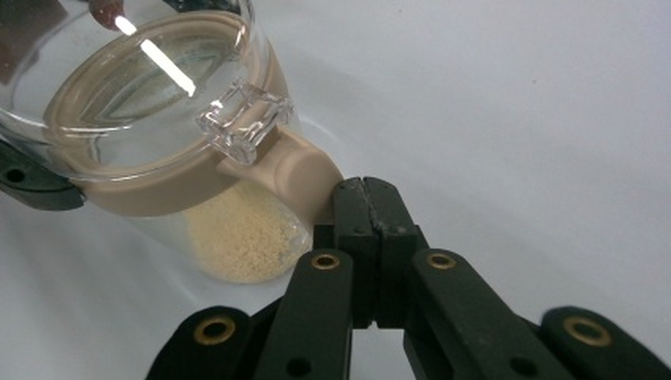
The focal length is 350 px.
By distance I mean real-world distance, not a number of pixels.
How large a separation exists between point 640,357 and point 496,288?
10.3 cm

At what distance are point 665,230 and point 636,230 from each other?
0.010 metres

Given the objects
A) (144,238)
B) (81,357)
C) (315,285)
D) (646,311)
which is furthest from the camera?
(144,238)

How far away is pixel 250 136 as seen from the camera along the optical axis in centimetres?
8.5

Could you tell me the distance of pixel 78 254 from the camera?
20.0 centimetres

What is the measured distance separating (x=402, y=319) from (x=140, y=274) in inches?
6.39

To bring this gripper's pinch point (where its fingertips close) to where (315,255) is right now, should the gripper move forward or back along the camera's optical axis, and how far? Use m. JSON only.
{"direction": "back", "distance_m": 0.039}

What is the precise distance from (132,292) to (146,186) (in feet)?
0.382

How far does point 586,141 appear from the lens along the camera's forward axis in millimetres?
177

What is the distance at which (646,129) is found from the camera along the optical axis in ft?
0.571

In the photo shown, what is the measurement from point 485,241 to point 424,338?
10.4 centimetres

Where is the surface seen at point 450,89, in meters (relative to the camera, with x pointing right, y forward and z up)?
(0.072, 0.213, 0.062)

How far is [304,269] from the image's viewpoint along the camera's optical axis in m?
0.068

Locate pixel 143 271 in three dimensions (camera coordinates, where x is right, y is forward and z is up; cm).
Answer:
(-10.4, 18.6, -4.5)

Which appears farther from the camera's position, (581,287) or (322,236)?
(581,287)

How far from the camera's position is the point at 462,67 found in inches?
8.68

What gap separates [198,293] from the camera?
0.569ft

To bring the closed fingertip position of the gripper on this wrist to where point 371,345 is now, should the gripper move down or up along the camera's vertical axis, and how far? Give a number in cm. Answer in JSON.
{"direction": "down", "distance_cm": 5.9}

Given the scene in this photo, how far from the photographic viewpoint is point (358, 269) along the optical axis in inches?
3.01

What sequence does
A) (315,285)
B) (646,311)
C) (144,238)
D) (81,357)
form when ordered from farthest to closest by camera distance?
1. (144,238)
2. (81,357)
3. (646,311)
4. (315,285)

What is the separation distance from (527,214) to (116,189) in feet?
0.549

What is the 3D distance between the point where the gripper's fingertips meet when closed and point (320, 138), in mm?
108

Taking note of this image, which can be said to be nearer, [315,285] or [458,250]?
[315,285]

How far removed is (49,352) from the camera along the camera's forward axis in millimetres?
173

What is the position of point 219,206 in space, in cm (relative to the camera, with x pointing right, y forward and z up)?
(-6.3, 18.8, -0.9)

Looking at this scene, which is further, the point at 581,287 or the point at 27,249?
the point at 27,249

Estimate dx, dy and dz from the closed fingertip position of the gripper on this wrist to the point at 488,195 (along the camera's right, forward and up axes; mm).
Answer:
(68, 59, 4)
